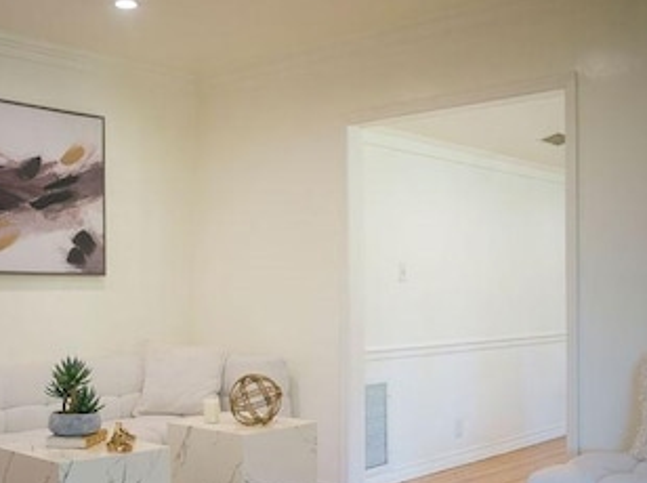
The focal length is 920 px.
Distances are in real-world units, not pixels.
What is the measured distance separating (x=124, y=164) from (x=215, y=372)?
4.69ft

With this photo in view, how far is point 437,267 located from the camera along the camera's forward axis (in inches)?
252

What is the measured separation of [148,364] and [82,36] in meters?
1.91

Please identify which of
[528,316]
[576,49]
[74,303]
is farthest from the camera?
[528,316]

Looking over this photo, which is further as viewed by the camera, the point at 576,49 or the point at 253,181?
the point at 253,181

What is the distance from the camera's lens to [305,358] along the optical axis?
214 inches

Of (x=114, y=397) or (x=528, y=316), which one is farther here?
(x=528, y=316)

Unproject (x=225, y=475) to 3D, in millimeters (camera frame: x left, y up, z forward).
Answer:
(441, -1056, 4061)

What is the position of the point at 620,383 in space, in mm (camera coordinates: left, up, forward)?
(-1325, -640, 4205)

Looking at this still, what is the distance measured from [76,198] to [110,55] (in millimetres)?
904

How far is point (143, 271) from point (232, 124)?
1.11 meters

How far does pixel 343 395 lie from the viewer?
5289mm

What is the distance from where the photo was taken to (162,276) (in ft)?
19.3

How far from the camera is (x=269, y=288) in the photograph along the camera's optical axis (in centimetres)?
564

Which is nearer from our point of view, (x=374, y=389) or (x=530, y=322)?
(x=374, y=389)

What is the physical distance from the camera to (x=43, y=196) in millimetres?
5137

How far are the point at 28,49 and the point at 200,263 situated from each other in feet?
5.71

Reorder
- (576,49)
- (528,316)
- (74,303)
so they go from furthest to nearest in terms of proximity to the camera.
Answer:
(528,316)
(74,303)
(576,49)

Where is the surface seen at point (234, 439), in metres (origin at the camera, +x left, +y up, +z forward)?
(0.40, -0.88, 4.02)

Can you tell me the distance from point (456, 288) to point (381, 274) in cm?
91

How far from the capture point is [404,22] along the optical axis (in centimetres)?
499

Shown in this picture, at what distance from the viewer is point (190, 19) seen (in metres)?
4.88

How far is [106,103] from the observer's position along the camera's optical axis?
558cm
